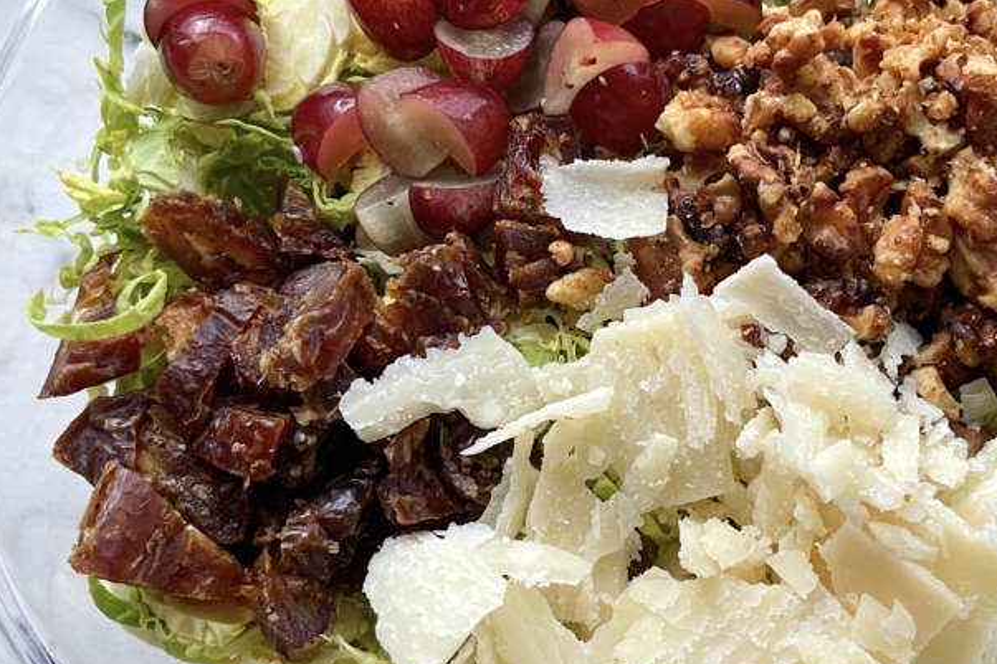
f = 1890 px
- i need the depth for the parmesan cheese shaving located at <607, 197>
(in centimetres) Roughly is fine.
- That's 32cm.
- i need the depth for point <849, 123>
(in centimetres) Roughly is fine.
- That's 32cm.
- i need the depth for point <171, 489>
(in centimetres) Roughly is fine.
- That's 32cm.
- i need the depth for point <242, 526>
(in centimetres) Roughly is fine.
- That's 32cm.
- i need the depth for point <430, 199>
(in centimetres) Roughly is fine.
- That's 33cm.
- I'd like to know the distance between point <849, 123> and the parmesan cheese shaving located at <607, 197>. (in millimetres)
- Just about 43mm.
